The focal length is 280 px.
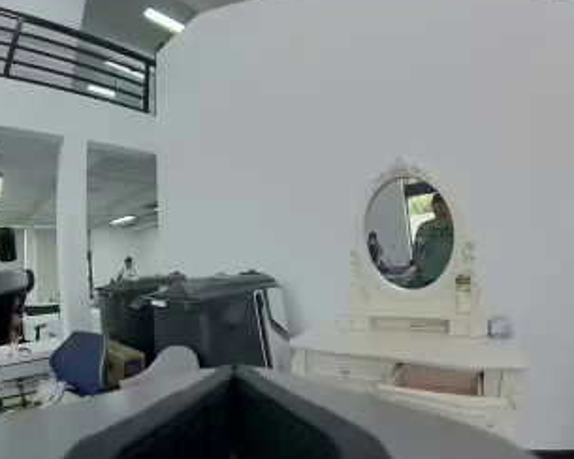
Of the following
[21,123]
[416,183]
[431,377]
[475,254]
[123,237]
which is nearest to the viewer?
[431,377]

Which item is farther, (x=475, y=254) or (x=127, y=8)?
(x=127, y=8)

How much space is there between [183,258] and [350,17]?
7.493 feet

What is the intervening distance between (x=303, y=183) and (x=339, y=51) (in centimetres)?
87.4

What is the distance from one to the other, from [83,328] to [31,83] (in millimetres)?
2222

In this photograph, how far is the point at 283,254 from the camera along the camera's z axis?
1862mm

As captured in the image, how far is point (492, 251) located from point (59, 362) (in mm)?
2299

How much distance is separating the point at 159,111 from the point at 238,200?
5.292ft

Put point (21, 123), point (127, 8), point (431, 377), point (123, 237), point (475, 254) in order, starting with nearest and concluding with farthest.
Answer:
1. point (431, 377)
2. point (475, 254)
3. point (21, 123)
4. point (127, 8)
5. point (123, 237)

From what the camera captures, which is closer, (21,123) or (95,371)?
(95,371)

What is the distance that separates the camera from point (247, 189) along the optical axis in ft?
6.666

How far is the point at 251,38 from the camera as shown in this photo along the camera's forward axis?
6.738 ft

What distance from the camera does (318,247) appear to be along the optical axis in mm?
1722

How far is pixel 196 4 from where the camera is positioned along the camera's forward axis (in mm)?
3469

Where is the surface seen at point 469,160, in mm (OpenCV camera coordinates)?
(889, -325, 1289)

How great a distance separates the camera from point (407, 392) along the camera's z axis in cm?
85.2

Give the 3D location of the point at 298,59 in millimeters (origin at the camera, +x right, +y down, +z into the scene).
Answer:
(109, -1167, 1811)

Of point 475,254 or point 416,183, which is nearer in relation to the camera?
point 475,254

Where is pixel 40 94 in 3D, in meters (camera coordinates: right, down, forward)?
(-2.084, -1.203, 1.768)

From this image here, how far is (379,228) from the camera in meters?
1.544

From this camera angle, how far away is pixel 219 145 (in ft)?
7.254

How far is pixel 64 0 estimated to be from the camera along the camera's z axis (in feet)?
7.086

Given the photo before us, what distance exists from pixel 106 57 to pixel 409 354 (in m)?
3.628
